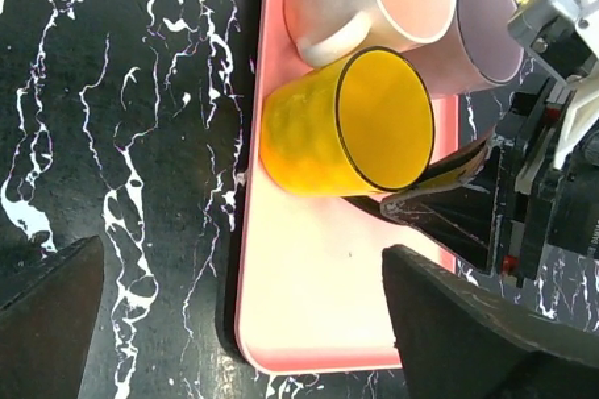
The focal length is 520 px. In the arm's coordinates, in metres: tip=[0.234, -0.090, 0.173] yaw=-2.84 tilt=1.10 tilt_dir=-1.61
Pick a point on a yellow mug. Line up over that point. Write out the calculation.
Yellow mug: at (362, 138)
Where the gripper would land: (81, 248)
Gap right in the image ~ 0.175 m
Gap up in the image ~ 0.078 m
Image right, in the arm's axes = (cos(yaw), sin(yaw)) = (cos(-2.84), sin(-2.84)) = (-0.955, -0.297)
Image up, in the arm's axes = (-sin(yaw), cos(yaw)) = (0.297, -0.955)
Move = gap right * image right + gap up * image up = 0.175 * (-0.955, -0.297) + 0.078 * (0.297, -0.955) = (-0.144, -0.126) m
New position = tip + move = (0.234, -0.090) + (-0.144, -0.126) = (0.090, -0.216) m
Distance to move = sqrt((-0.144)**2 + (-0.126)**2) = 0.191 m
Lined up to begin with (within 0.02 m)? 0.191 >= 0.02, so no
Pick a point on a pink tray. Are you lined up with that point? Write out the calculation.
Pink tray: at (310, 310)
Where the gripper would land: (81, 248)
Gap right in the image ~ 0.164 m
Gap up in the image ~ -0.042 m
Image right, in the arm's axes = (cos(yaw), sin(yaw)) = (cos(-2.84), sin(-2.84)) = (-0.955, -0.297)
Image up, in the arm's axes = (-sin(yaw), cos(yaw)) = (0.297, -0.955)
Move = gap right * image right + gap up * image up = 0.164 * (-0.955, -0.297) + (-0.042) * (0.297, -0.955) = (-0.169, -0.009) m
New position = tip + move = (0.234, -0.090) + (-0.169, -0.009) = (0.065, -0.099) m
Distance to move = sqrt((-0.169)**2 + (-0.009)**2) = 0.169 m
Lined up (within 0.02 m)? 0.169 >= 0.02, so no
